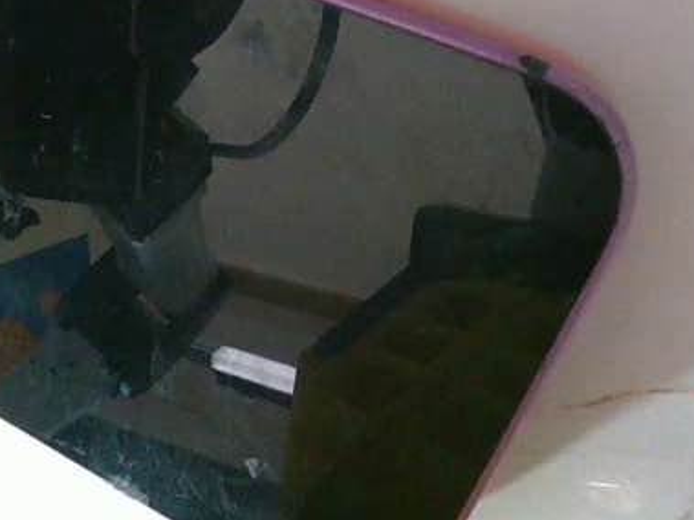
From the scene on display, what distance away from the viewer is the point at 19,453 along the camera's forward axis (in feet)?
0.394

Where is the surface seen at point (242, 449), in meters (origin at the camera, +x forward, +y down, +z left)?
(0.099, 0.027, 0.015)

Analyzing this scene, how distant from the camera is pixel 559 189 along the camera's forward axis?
8.3cm

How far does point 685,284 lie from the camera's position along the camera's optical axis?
0.283 feet

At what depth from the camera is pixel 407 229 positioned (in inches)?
3.46

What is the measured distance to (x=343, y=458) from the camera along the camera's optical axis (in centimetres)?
9.2

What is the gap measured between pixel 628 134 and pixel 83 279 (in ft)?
0.241

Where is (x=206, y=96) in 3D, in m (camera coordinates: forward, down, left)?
(0.090, -0.020, 0.018)

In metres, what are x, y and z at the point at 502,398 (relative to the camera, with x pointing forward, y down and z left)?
(0.087, 0.017, -0.018)

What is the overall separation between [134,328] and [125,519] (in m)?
0.039

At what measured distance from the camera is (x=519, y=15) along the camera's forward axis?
0.275 feet

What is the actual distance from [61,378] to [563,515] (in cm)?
7.6

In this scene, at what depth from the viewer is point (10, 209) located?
10.1cm

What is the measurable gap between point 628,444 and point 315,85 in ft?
0.194

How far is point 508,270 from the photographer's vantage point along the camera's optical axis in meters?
0.086

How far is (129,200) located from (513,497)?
0.217 ft

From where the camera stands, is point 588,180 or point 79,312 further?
point 79,312

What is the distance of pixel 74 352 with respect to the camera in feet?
0.347
